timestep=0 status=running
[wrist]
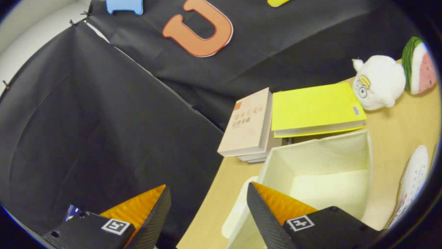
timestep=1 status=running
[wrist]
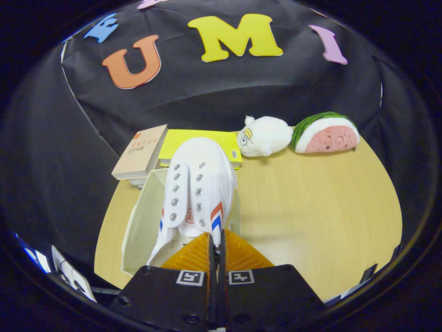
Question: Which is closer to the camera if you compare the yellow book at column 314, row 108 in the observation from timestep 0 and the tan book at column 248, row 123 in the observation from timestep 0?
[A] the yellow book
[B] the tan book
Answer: A

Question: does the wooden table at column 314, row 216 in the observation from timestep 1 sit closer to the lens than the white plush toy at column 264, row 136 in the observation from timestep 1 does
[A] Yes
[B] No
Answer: A

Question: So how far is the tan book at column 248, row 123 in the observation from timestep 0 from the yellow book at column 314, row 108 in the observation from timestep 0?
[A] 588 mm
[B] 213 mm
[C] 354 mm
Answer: B

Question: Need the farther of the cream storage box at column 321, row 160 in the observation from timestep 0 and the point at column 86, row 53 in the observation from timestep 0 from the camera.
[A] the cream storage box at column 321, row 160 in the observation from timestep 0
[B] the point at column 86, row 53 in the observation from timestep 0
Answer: B

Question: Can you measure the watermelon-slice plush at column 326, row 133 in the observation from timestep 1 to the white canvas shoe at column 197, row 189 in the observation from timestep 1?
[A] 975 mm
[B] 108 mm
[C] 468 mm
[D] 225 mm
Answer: C

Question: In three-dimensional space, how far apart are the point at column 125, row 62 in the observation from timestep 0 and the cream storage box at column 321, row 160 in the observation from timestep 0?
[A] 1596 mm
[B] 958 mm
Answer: B

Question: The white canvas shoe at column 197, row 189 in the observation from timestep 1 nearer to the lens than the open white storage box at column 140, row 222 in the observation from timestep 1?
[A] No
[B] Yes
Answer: B

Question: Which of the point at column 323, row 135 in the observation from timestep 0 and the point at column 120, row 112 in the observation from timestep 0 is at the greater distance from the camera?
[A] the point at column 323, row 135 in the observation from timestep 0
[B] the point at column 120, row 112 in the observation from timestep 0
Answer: B

